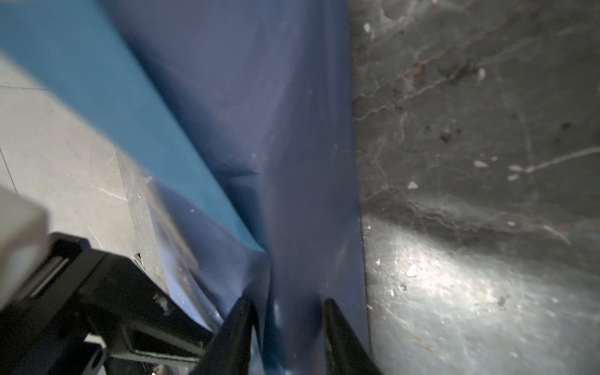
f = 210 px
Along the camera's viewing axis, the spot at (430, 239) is 11 cm out.
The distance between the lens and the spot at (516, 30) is 7 cm.
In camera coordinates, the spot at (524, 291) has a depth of 9 cm.
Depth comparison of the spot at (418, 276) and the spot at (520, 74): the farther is the spot at (418, 276).
